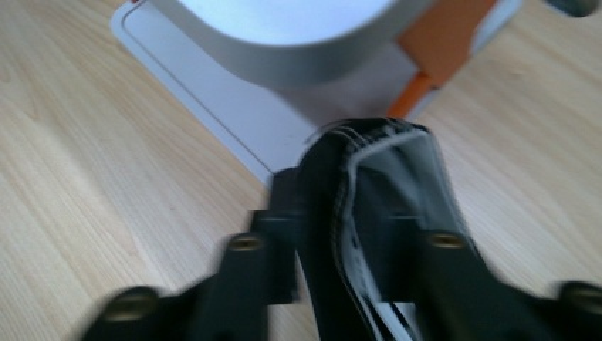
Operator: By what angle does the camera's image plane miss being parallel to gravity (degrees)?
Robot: 73 deg
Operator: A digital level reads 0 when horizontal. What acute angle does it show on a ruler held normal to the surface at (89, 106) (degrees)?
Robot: 90 deg
